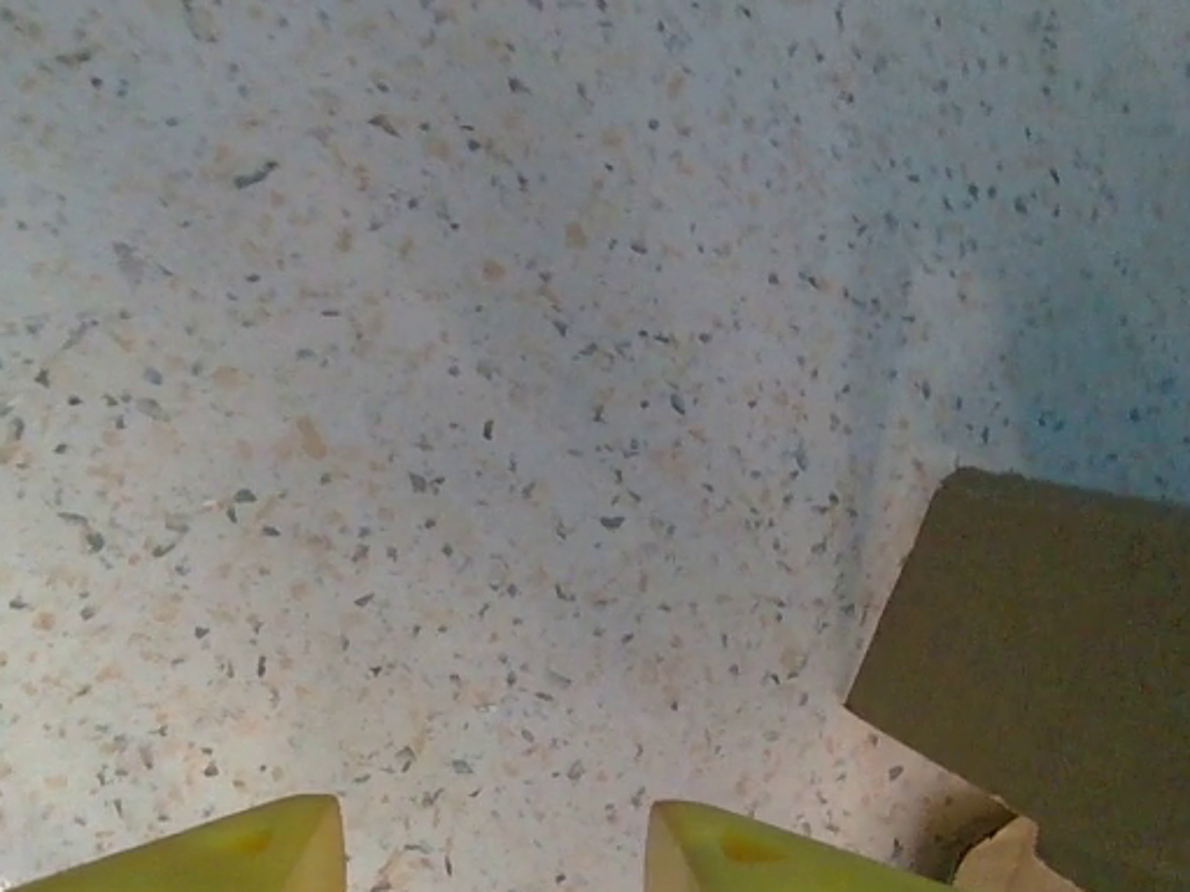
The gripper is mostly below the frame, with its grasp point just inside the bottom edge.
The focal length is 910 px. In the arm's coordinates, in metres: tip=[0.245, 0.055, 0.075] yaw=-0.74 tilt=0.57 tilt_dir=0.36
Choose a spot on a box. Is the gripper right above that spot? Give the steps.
Box: at (1077, 683)
Where the gripper would land: (388, 725)
Error right in the image: about 0.095 m
Error up in the image: about 0.011 m
Image right, in the arm's axes = (cos(yaw), sin(yaw)) = (cos(-0.74), sin(-0.74)) = (0.738, -0.674)
Image up, in the arm's axes = (-sin(yaw), cos(yaw)) = (0.674, 0.738)
Move = error right * image right + error up * image up = 0.095 * (0.738, -0.674) + 0.011 * (0.674, 0.738) = (0.078, -0.056) m
New position = tip + move = (0.245, 0.055) + (0.078, -0.056) = (0.323, -0.001) m
Length of the move = sqrt(0.078^2 + (-0.056)^2) = 0.096 m
Lined up (within 0.02 m)? 0.096 >= 0.02, so no
